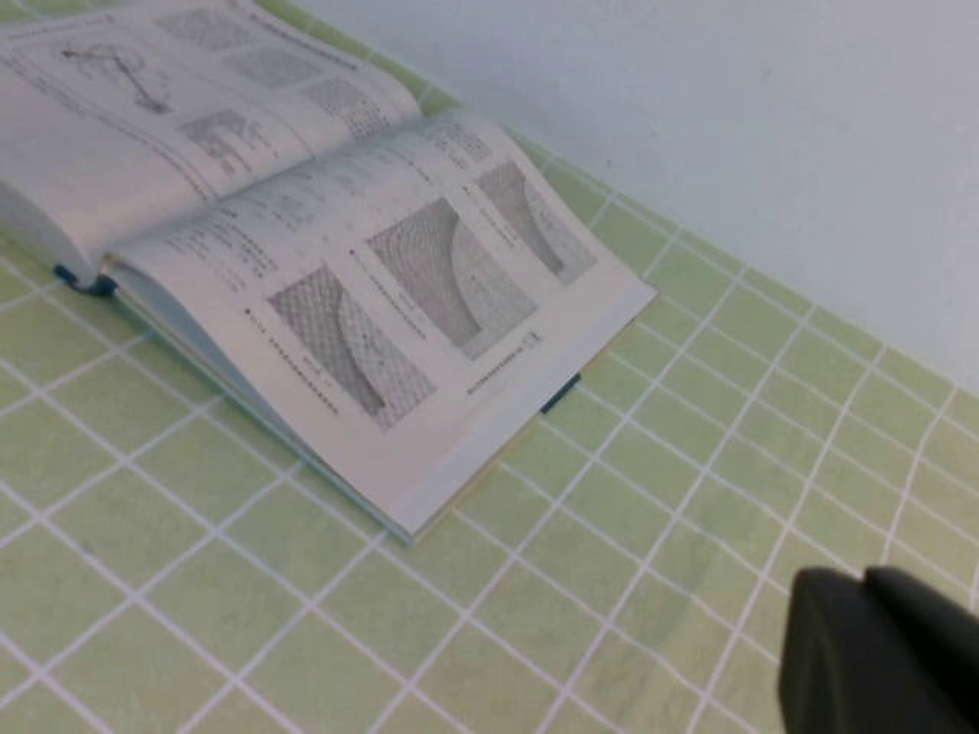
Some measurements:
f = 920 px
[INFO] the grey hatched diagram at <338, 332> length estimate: 78 mm.
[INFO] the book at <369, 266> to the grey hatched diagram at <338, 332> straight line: 47 mm.
